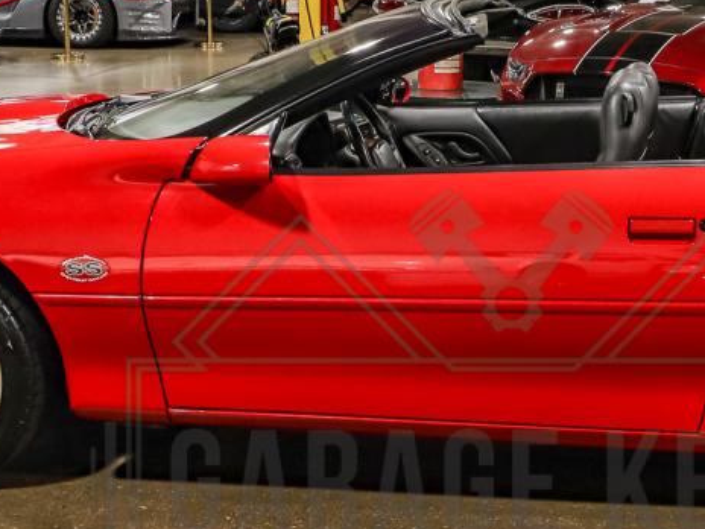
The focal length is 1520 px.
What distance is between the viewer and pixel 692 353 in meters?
3.45

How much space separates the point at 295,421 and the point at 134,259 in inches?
21.4

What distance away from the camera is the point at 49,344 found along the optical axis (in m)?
3.80

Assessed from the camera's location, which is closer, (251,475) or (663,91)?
(251,475)

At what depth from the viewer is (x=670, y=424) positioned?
3.52 metres

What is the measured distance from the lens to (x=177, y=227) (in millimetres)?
3662

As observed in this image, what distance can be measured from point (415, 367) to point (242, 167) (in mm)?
618

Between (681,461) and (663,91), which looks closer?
(681,461)

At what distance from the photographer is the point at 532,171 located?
11.7 ft

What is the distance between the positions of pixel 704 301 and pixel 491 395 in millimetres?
550

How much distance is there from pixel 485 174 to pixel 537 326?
38 centimetres

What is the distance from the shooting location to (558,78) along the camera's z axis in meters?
7.73

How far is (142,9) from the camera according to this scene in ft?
52.6

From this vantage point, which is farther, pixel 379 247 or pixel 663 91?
pixel 663 91

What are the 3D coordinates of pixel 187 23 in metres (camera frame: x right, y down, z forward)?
(-1.95, -2.89, 18.64)

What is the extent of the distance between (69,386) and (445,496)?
97cm

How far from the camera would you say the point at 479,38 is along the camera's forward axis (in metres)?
3.94

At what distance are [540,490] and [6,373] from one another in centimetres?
136

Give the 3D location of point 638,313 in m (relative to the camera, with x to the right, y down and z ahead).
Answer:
(0.66, 0.11, 3.44)

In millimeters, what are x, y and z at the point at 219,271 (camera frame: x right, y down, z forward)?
(-308, 17, 3619)

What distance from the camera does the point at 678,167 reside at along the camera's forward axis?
3.50m
